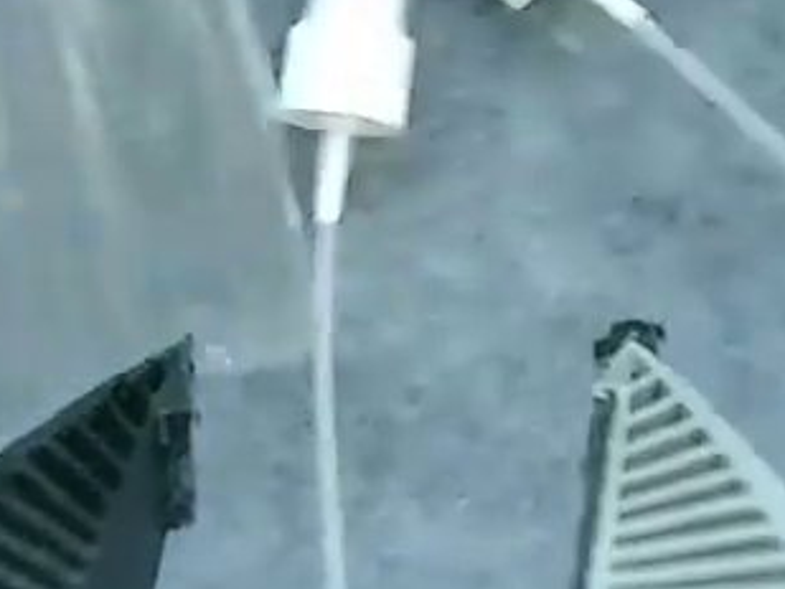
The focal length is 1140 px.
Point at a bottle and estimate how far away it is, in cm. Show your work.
Location: (161, 57)
Opposite edges: (66, 84), (257, 42)
Span in pixels = √((257 - 66)² + (84 - 42)²) = 196 px
Real span ≈ 3.9 cm
Depth = focal length · real span / span in pixels = 1140 · 3.9 / 196 = 22.7 cm
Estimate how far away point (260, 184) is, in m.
0.22
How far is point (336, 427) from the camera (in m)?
0.21
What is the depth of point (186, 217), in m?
0.22
